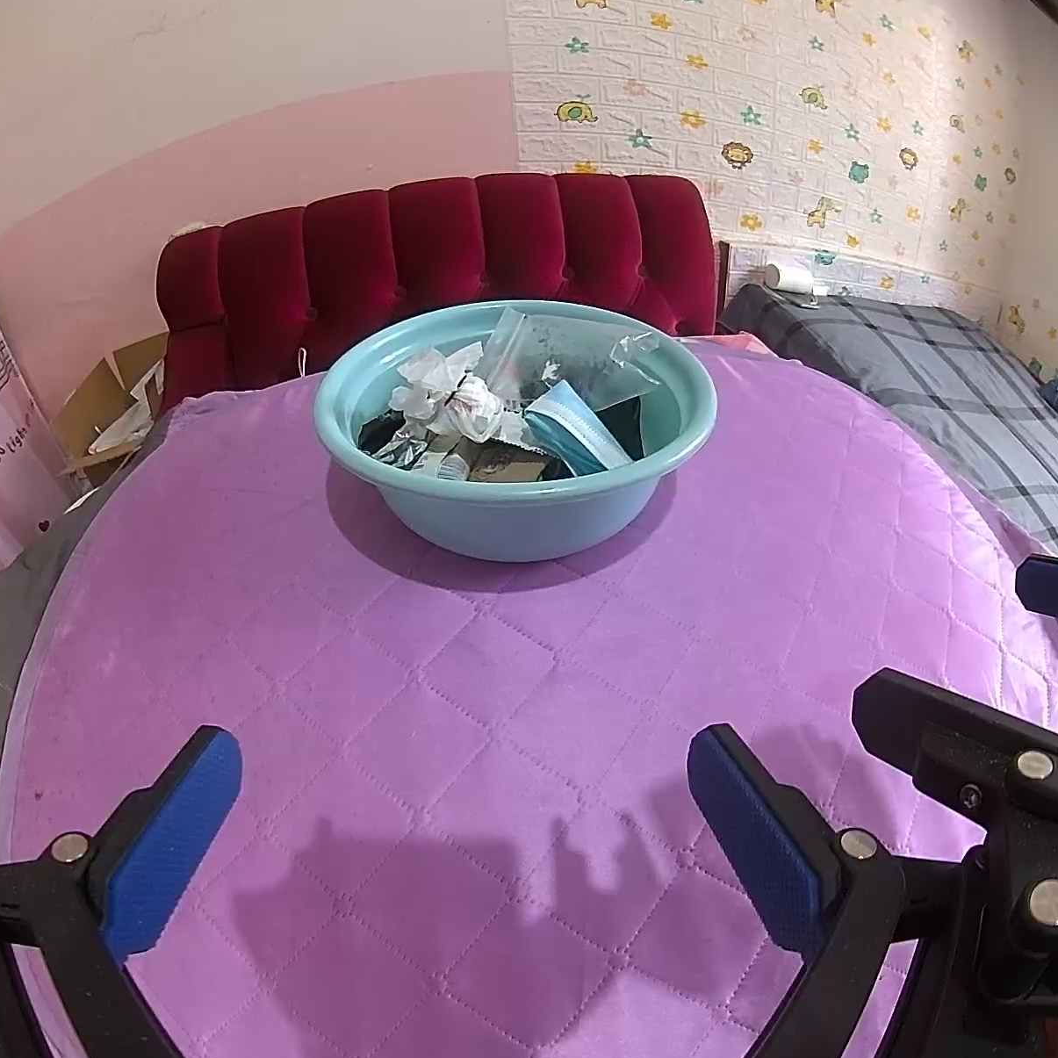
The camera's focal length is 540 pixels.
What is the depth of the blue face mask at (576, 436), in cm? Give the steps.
True span ≈ 3.7 cm
Endpoints: (555, 455), (598, 418)
Span in pixels = √((598 - 555)² + (455 - 418)²) = 57 px
Depth = focal length · true span / span in pixels = 540 · 3.7 / 57 = 35.1 cm
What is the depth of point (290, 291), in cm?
96.4
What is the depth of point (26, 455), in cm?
106.2
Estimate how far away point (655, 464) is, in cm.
26.2
